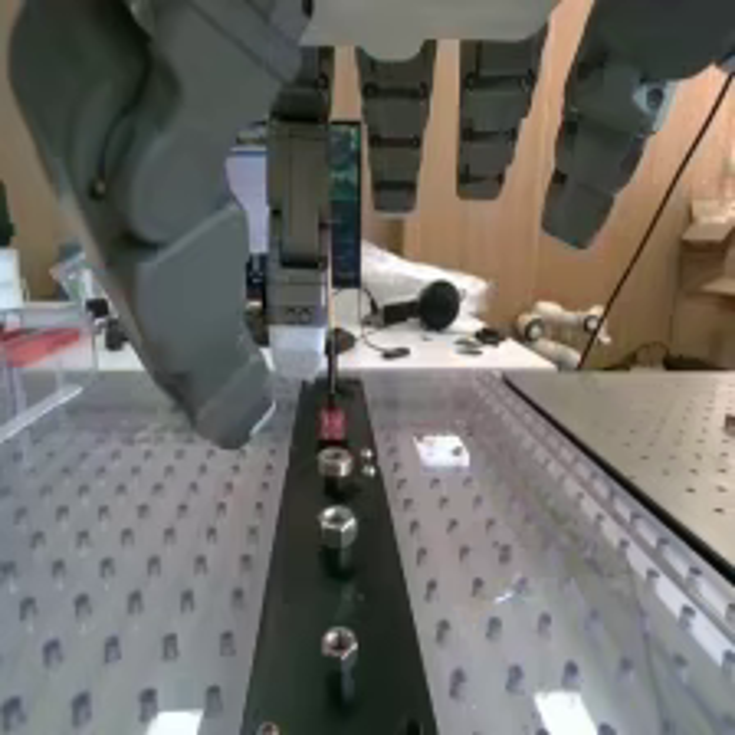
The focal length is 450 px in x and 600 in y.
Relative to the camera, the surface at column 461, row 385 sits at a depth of 21 inches.
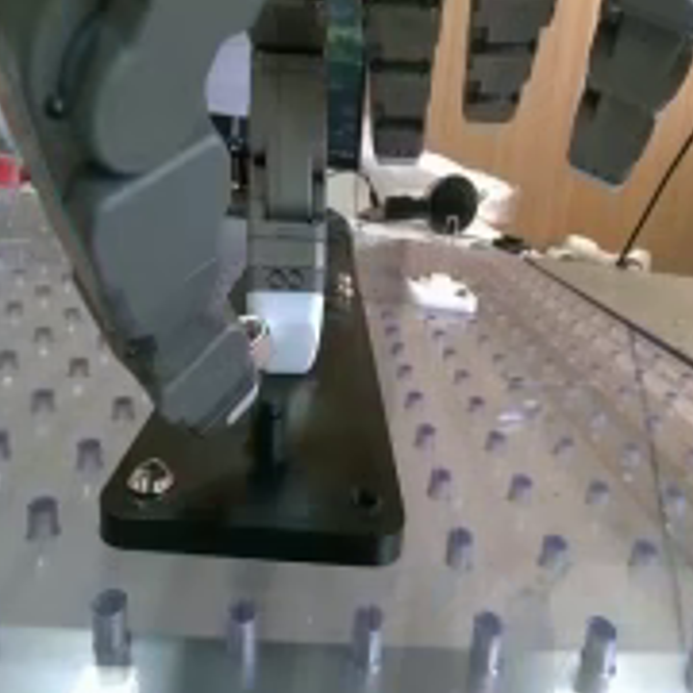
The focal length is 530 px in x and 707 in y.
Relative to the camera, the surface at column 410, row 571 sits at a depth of 5 inches.
